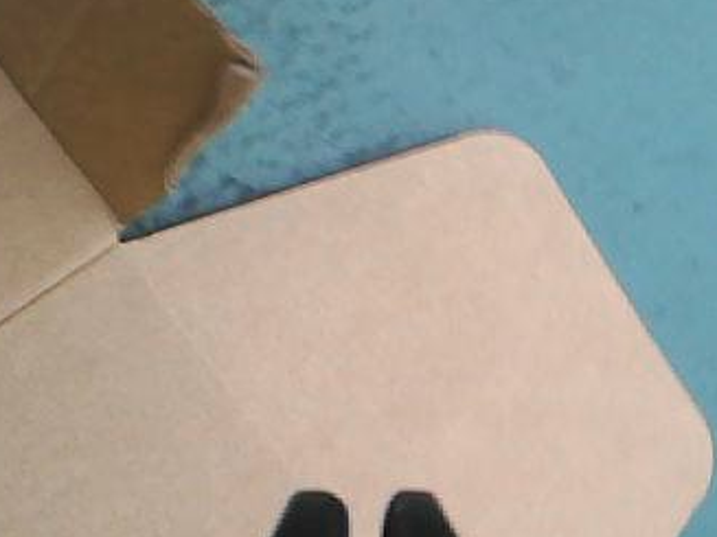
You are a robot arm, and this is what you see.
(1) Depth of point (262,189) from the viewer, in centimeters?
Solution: 25.5 cm
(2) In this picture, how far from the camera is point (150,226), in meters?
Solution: 0.247 m
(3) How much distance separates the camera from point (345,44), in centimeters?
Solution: 25.9 cm
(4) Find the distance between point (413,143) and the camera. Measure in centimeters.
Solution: 26.7 cm
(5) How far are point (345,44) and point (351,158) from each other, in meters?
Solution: 0.027 m
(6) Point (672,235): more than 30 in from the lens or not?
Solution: no
